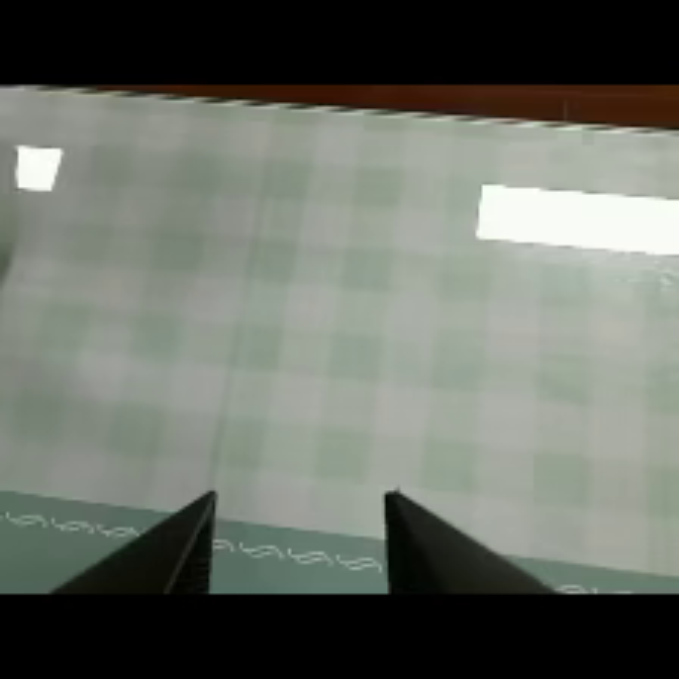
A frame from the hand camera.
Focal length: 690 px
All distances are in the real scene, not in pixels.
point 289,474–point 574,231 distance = 29.6 centimeters
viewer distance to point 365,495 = 49.9 centimeters
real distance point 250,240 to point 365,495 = 22.7 centimeters
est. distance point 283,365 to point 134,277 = 14.5 centimeters
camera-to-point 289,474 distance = 50.9 centimeters
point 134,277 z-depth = 56.8 centimeters
